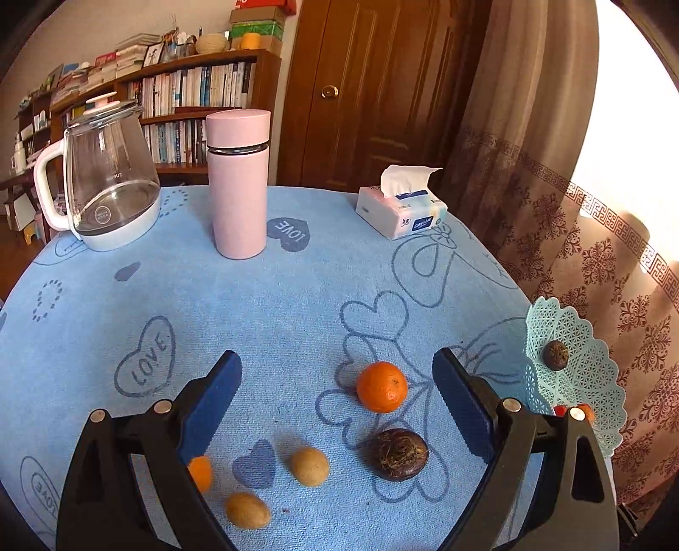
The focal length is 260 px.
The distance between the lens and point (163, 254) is 10.4 inches.
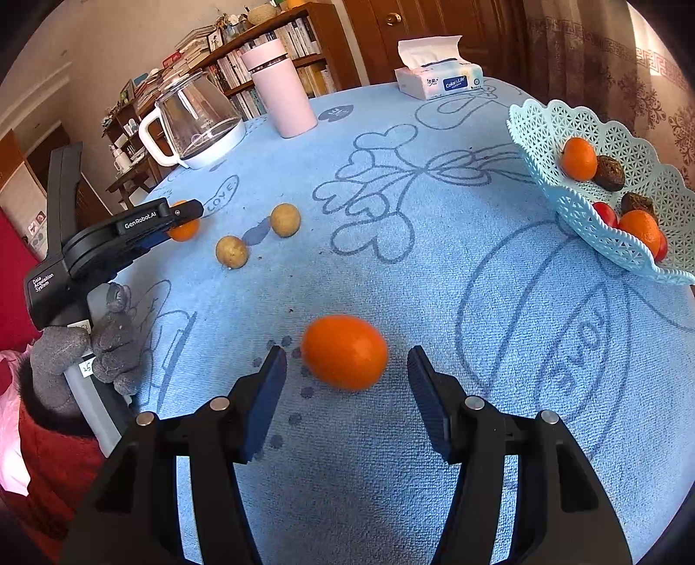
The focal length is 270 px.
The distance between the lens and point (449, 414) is 2.7 inches.
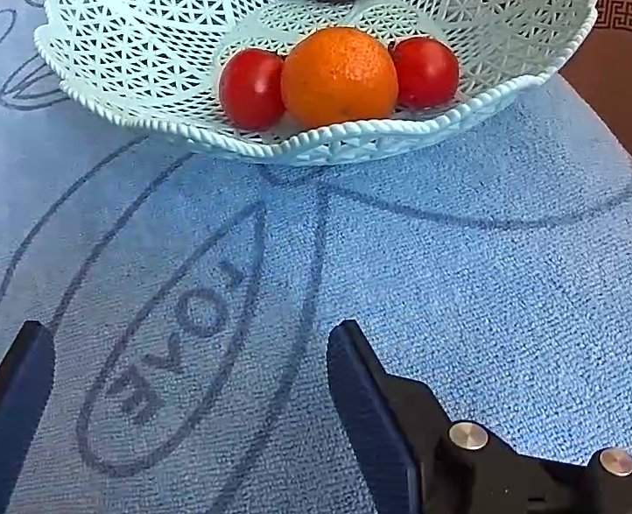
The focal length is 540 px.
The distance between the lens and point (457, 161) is 7.0 inches.
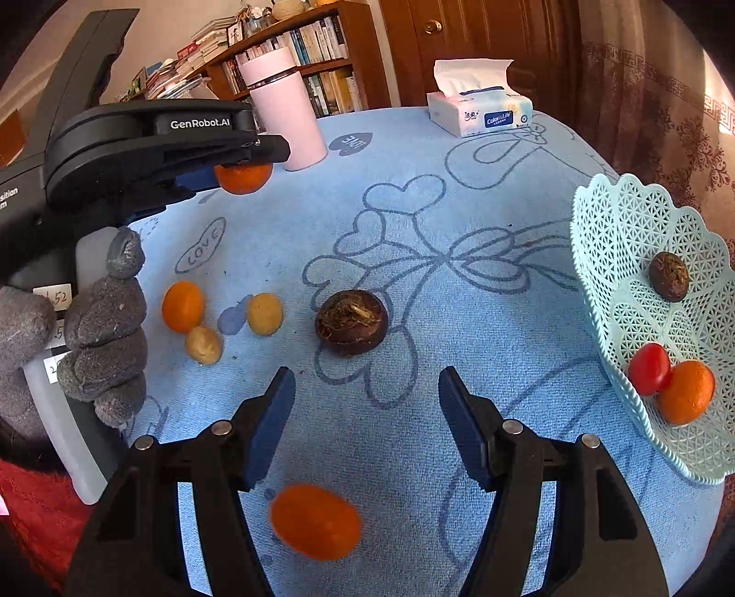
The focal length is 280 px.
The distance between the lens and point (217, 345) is 6.9 inches.
